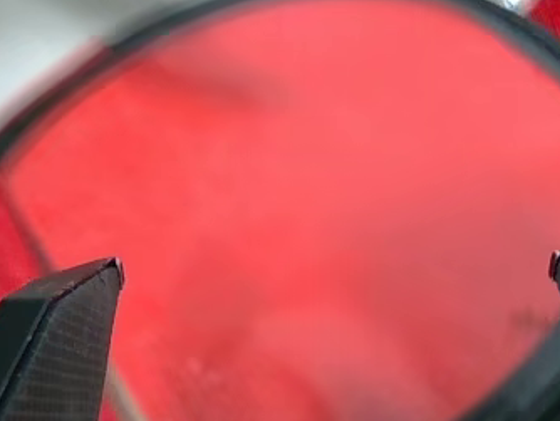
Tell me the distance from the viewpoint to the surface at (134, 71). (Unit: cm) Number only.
22.1

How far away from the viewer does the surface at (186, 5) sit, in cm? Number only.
23.4

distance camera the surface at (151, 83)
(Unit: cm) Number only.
21.7

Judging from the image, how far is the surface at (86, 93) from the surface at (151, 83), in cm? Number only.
2.2

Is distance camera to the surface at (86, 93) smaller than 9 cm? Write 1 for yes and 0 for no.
0

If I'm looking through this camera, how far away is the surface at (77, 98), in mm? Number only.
218

